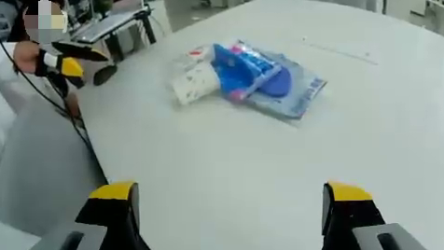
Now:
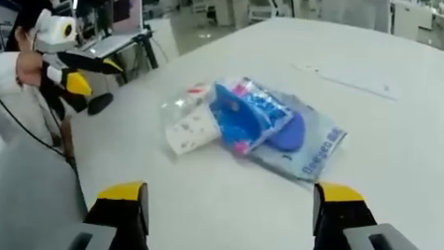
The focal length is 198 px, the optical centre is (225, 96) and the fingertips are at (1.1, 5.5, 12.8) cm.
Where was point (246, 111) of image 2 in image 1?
[241, 65]
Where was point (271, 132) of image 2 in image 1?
[262, 80]
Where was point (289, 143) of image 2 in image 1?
[278, 90]
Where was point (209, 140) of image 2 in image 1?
[210, 91]
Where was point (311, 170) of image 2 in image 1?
[297, 109]
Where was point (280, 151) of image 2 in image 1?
[271, 97]
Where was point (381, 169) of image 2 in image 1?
[361, 114]
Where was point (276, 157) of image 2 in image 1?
[268, 101]
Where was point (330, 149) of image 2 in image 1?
[313, 94]
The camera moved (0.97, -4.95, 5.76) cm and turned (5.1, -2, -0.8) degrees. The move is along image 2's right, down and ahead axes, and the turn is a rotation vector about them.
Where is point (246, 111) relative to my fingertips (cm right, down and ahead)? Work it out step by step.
In image 1: (241, 65)
Lens distortion: small
With the camera's turn undone = (241, 65) rotated by (-5.1, 2, 0.8) degrees = (248, 83)
Parallax in y = 83 − 111 = -28 px
Pixels from centre = 83 − 96 = -13 px
Depth = (focal length × move down − pixels from centre × move ahead) / parallax = (198 × (-4.95) − (-13) × 5.76) / (-28) = (-980.1 − (-74.88)) / (-28) = -905.22 / (-28) = 32.3 cm
Right of the camera = (x − centre x) × depth / focal length = (246 − 225) × 32.3 / 198 = 3.4 cm
Down from the camera = (y − centre y) × depth / focal length = (111 − 96) × 32.3 / 198 = 2.4 cm
From the fingertips = (right, down, depth) − fingertips = (3.4, 2.4, 32.3) − (1.1, 5.5, 12.8) = (2.3, -3.1, 19.5) cm
Would closing now pinch that exact spot? no
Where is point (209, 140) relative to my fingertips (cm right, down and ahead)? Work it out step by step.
In image 1: (210, 91)
Lens distortion: small
With the camera's turn undone = (210, 91) rotated by (-5.1, 2, 0.8) degrees = (217, 108)
Parallax in y = 108 − 140 = -32 px
Pixels from centre = 108 − 96 = 12 px
Depth = (focal length × move down − pixels from centre × move ahead) / parallax = (198 × (-4.95) − 12 × 5.76) / (-32) = (-980.1 − 69.12) / (-32) = -1049.22 / (-32) = 32.8 cm
Right of the camera ≈ -2.8 cm
Down from the camera ≈ 7.5 cm
From the fingertips = (right, down, depth) − fingertips = (-2.8, 7.5, 32.8) − (1.1, 5.5, 12.8) = (-3.9, 2.0, 20.0) cm
Would closing now pinch that exact spot? no
